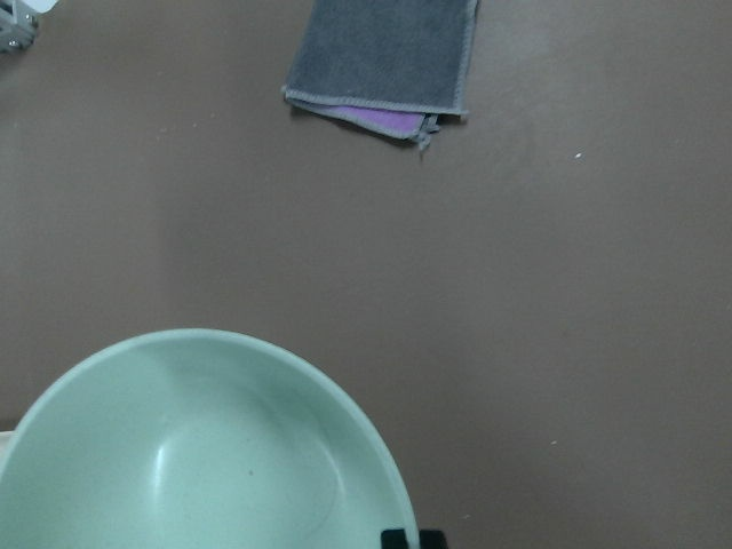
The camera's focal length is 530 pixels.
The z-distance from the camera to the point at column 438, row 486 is 356 mm.
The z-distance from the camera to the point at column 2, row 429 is 434 mm.
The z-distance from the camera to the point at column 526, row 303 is 356 mm.
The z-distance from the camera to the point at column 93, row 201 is 437 mm.
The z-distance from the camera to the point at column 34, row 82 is 462 mm.
